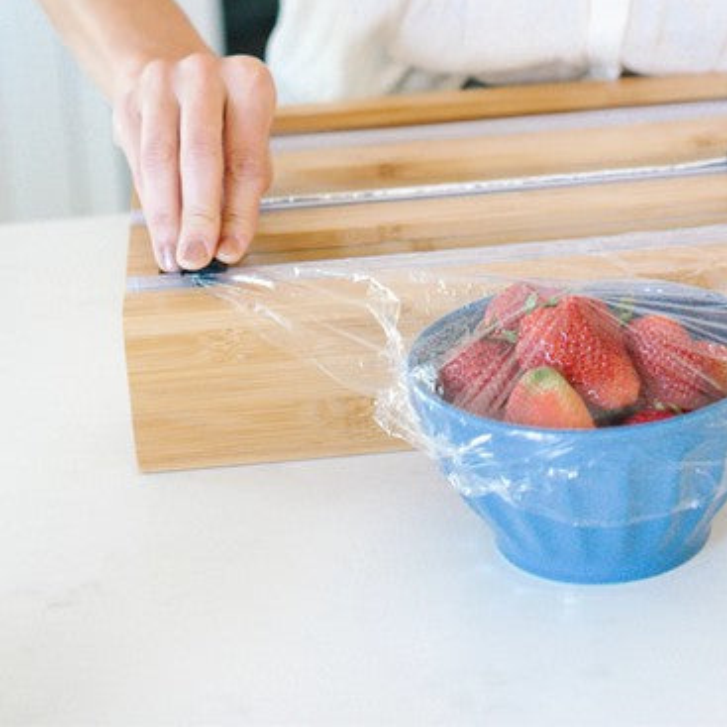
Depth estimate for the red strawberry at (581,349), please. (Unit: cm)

115.9 centimeters

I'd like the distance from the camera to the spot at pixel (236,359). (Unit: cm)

129.6 centimeters

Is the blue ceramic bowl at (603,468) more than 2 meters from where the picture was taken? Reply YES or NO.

NO

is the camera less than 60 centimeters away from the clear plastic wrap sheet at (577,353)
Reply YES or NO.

NO

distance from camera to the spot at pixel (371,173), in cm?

148.2 centimeters

